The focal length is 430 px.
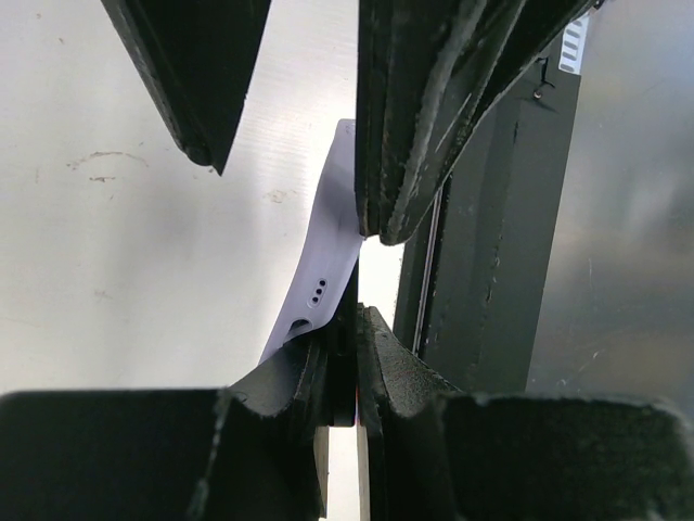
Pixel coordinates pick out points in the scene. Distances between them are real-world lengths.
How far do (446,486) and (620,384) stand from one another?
55.0 centimetres

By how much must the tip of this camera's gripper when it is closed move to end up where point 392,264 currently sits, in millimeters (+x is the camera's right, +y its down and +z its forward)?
(37, -18, 213)

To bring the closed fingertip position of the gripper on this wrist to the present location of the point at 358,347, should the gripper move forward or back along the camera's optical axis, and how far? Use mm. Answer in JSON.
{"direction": "back", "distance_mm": 41}

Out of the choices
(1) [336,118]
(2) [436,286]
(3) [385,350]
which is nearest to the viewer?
(3) [385,350]

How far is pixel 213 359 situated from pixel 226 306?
4.2cm

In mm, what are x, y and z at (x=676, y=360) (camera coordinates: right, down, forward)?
(400, 117, 512)

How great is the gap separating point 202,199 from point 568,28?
359 mm

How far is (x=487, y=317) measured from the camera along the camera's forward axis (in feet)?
1.32

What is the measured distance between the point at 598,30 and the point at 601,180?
0.466 ft

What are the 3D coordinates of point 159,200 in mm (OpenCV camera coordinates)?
(-130, -45, 294)

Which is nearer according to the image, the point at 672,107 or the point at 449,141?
the point at 449,141

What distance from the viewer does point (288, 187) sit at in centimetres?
32.4

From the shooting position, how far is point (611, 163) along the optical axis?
43.2 cm

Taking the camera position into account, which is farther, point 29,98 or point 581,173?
point 581,173

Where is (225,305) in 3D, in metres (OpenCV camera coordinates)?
(-0.092, 0.031, 0.317)

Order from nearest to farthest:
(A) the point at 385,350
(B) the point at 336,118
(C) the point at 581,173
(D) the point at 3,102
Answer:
(A) the point at 385,350 → (D) the point at 3,102 → (B) the point at 336,118 → (C) the point at 581,173

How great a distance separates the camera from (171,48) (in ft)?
0.27

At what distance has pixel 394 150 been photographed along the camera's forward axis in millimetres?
66

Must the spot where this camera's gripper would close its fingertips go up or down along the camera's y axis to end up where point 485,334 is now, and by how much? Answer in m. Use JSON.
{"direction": "down", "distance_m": 0.049}

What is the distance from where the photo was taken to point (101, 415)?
0.108 feet

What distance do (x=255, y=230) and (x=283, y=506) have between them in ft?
0.89

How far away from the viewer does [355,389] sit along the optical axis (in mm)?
111

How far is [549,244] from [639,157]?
14.7 centimetres

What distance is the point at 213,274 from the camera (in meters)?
0.31

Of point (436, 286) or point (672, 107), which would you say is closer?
point (436, 286)

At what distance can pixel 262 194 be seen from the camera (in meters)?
0.32

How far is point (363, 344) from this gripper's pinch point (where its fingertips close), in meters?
0.04
